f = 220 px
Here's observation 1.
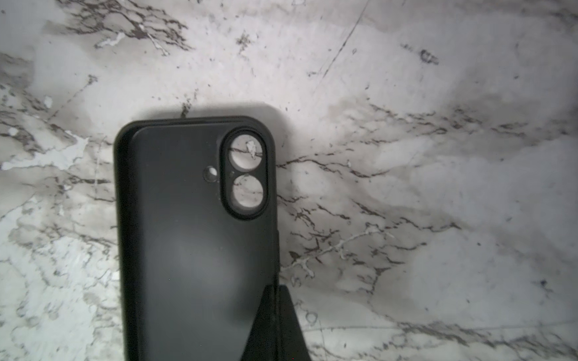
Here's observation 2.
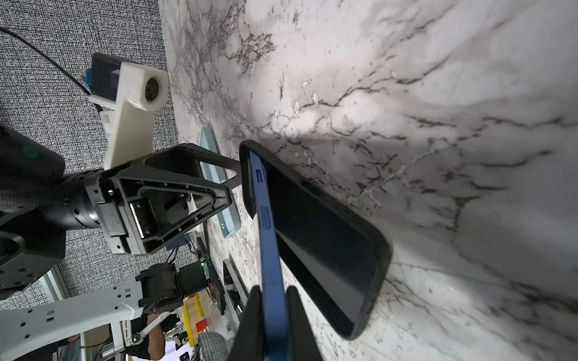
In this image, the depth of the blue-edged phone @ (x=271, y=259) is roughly 3.5 in.
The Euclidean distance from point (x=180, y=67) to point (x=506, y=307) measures 20.2 in.
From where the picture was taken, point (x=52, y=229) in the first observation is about 4.3 in away.
